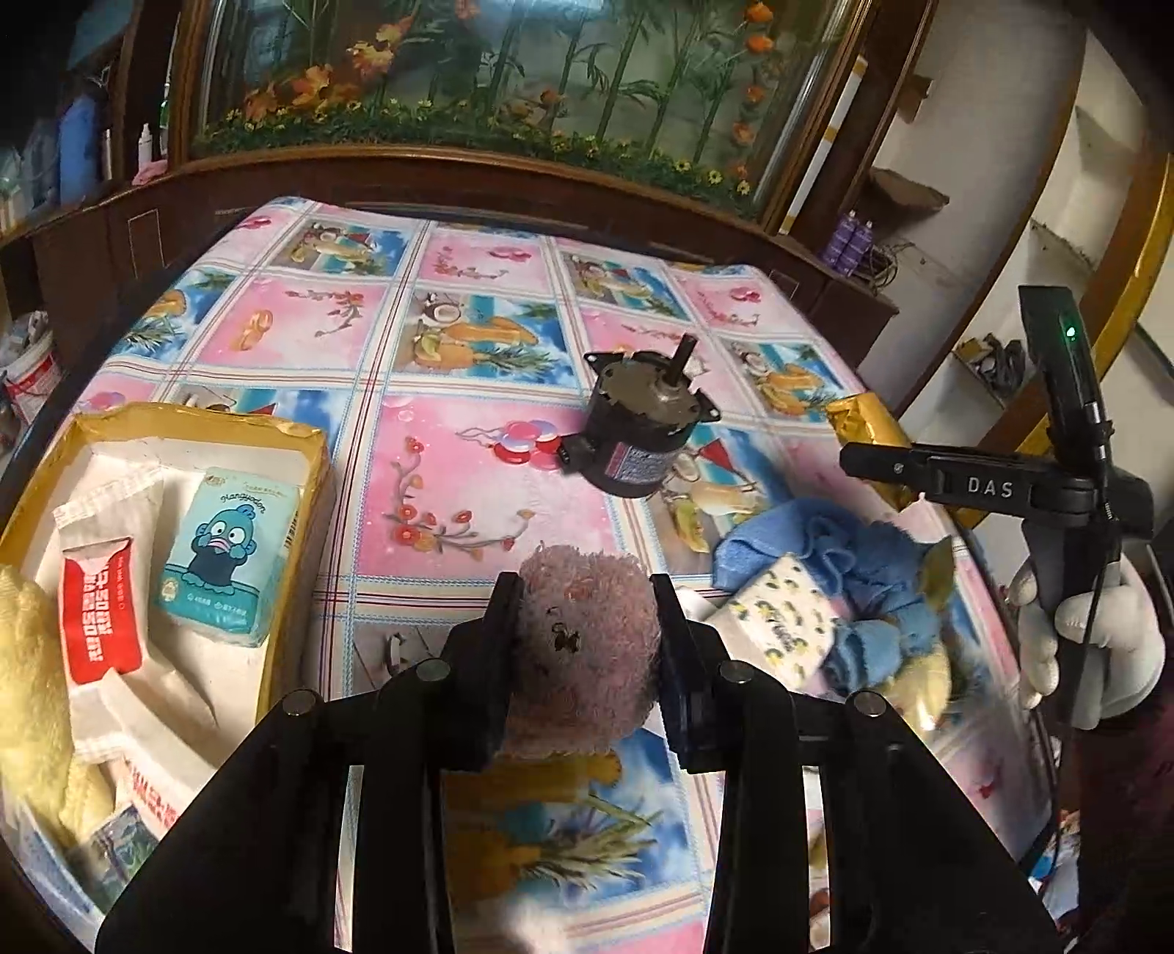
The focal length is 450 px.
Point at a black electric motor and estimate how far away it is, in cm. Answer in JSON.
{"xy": [642, 434], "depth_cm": 22.2}
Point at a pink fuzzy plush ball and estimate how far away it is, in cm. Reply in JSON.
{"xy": [587, 646], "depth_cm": 9.7}
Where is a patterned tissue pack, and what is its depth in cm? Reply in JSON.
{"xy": [781, 617], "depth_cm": 19.2}
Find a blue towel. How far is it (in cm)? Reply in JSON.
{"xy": [814, 544], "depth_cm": 26.1}
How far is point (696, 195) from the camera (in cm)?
115.3
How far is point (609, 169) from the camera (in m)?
1.063
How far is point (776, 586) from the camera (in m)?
0.205
